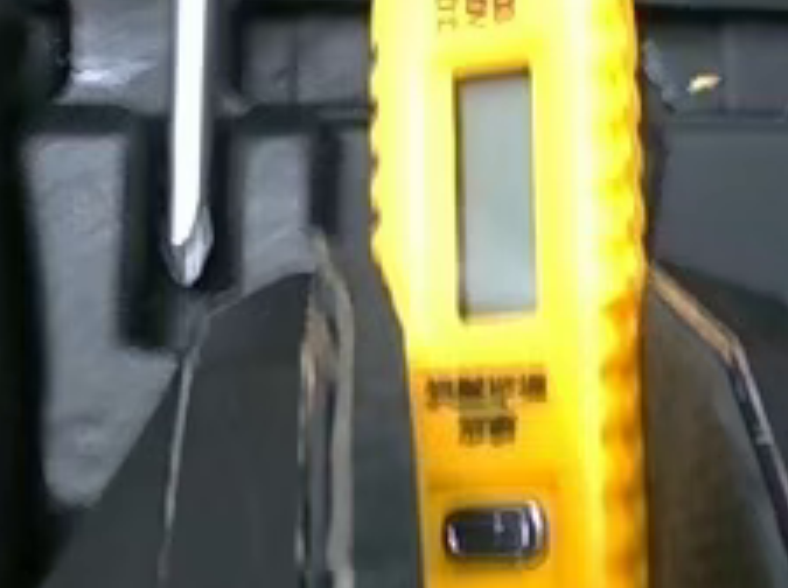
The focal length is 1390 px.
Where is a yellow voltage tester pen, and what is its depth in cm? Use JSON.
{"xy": [499, 330], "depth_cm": 8.8}
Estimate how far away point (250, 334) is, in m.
0.079
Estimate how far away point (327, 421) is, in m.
0.073
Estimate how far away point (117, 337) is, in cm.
13.6
